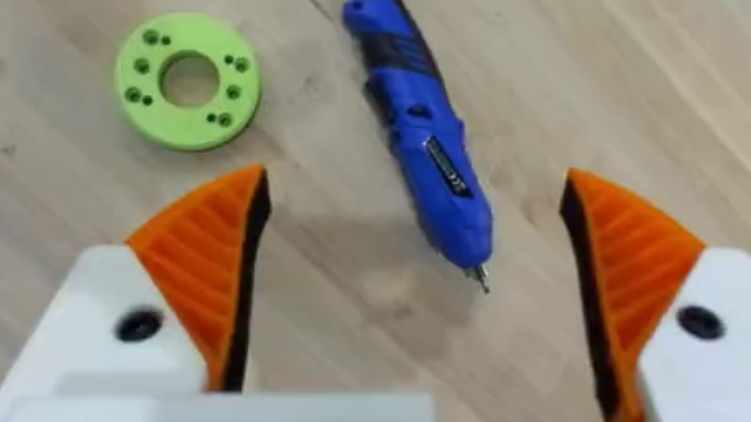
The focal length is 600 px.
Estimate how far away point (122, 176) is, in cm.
39.1
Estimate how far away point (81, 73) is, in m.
0.38
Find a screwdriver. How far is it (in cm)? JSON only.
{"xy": [405, 84], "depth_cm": 37.4}
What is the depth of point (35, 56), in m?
0.37
